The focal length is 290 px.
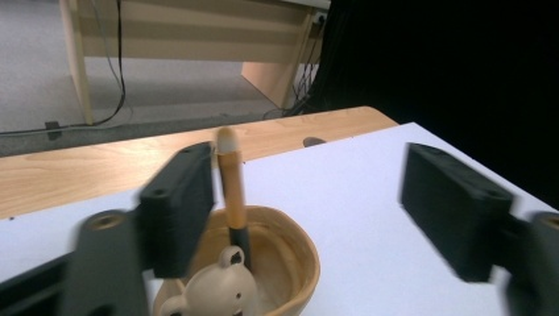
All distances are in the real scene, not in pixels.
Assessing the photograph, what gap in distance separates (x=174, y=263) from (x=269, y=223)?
107mm

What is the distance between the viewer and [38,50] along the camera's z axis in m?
1.885

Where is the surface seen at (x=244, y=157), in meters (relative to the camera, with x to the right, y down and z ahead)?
(-0.045, -0.001, 0.369)

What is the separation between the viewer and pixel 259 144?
402 millimetres

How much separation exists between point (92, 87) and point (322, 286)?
1881 millimetres

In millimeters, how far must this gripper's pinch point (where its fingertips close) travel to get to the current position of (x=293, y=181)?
214

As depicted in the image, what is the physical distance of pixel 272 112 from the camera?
1.955 meters

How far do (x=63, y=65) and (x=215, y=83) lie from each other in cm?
95.3

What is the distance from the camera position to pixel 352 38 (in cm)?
137.9

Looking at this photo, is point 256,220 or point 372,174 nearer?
point 256,220

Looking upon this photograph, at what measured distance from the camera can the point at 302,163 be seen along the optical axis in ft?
1.170

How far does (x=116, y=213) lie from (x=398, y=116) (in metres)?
1.355

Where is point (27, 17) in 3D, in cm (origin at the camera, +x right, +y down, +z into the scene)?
(-199.0, -110.8, 224.8)

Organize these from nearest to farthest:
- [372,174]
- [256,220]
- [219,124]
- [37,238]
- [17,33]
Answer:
[256,220] → [37,238] → [372,174] → [219,124] → [17,33]

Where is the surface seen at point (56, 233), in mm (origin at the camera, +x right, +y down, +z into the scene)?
(-161, 55, 205)

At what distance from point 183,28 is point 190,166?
148.9cm

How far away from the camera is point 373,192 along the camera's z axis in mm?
347

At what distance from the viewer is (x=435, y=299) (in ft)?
0.806

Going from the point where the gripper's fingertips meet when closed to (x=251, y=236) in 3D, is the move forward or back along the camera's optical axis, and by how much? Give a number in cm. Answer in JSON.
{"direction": "forward", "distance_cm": 6.8}

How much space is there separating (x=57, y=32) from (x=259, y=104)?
1.671m

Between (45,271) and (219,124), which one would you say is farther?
(219,124)

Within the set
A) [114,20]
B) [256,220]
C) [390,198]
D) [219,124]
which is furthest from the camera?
[219,124]

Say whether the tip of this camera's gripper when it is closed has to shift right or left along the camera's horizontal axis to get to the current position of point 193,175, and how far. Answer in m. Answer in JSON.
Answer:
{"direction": "left", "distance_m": 0.034}

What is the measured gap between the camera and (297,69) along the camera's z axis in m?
1.865

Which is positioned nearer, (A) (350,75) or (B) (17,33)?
(A) (350,75)

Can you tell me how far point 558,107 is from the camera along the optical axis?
0.881 metres

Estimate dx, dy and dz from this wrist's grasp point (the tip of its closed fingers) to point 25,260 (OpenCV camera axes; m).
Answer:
(-0.176, 0.065, 0.075)
